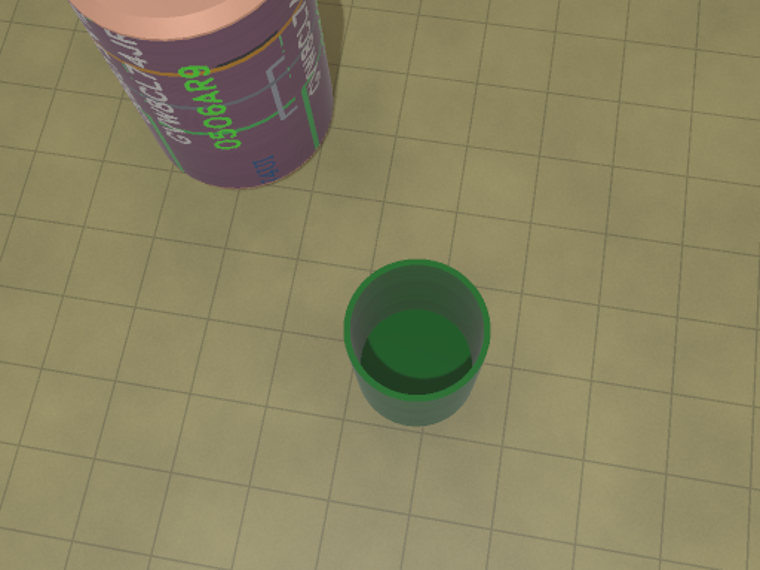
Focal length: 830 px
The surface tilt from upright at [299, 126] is 0°.
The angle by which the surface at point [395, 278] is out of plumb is 0°.
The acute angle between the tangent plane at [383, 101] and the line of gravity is 90°.
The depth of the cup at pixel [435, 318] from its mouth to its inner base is 2 inches.
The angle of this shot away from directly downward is 17°.
